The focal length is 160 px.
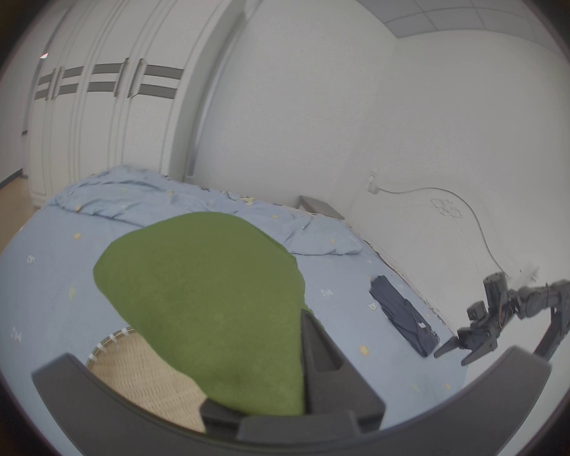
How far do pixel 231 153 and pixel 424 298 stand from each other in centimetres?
187.7

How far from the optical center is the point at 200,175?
1395 mm

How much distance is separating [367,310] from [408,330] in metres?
0.212

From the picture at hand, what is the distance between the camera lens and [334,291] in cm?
59.6

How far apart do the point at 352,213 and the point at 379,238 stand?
409 millimetres

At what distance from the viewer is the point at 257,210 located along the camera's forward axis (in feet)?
2.755

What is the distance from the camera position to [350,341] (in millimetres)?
410

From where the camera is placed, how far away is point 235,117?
121.0 centimetres

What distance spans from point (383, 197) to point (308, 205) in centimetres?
71.4

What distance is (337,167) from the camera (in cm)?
175.7

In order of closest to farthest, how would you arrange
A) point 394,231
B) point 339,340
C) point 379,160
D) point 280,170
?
point 339,340
point 394,231
point 379,160
point 280,170

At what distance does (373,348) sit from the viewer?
0.400m

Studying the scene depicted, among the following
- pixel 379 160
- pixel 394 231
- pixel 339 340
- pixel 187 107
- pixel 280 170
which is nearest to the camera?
pixel 339 340

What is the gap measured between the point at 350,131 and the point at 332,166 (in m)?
0.449

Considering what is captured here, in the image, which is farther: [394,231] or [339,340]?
[394,231]

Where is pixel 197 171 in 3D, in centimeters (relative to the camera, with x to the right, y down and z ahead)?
(-81.8, -52.5, 136.7)

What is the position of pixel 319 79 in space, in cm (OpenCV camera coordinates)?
(32.4, -142.6, 118.5)

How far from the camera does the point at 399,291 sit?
75.6 cm

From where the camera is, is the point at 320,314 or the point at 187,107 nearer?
the point at 320,314

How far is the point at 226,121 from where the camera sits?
1.206 meters

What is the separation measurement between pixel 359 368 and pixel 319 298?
258 millimetres

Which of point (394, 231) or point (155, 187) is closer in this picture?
point (155, 187)

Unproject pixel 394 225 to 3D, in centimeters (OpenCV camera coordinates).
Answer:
(81.9, -1.6, 106.9)
